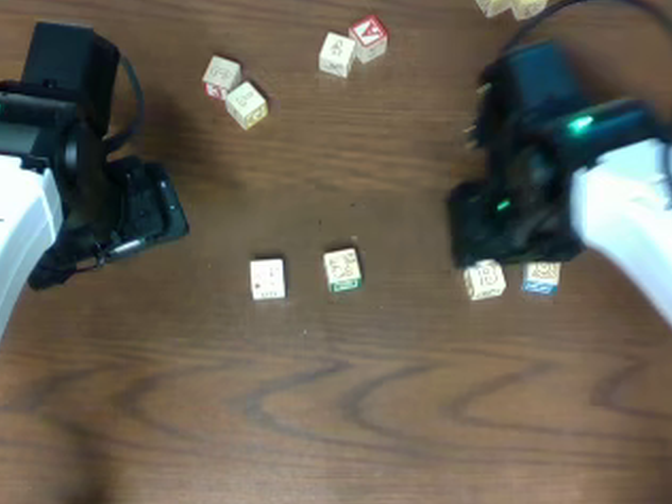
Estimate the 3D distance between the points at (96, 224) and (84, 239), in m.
0.02
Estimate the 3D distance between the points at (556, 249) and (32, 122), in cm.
43.2
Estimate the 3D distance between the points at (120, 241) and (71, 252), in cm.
3.7
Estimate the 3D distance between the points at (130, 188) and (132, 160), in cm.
2.2
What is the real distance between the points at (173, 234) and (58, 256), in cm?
8.6
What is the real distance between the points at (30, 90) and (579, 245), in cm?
44.3
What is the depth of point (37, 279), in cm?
74.6
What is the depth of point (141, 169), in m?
0.73
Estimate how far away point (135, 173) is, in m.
0.73
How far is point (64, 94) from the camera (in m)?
0.62
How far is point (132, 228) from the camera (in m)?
0.72
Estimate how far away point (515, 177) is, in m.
0.74
